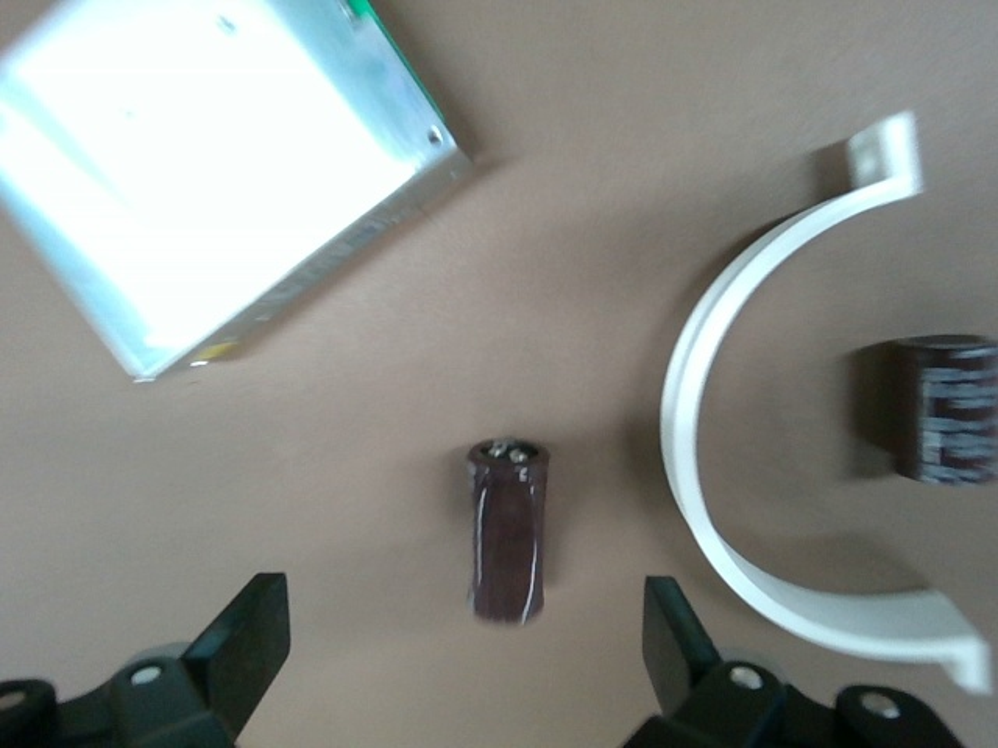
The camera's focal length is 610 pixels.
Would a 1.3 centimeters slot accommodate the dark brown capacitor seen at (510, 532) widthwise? no
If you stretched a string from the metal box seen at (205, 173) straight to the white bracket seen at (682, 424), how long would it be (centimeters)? approx. 17.2 centimeters
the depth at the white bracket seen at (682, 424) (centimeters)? approx. 20.2 centimeters
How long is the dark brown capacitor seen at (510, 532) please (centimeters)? approx. 6.7 centimeters
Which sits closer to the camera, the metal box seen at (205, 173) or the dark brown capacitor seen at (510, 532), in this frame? the metal box
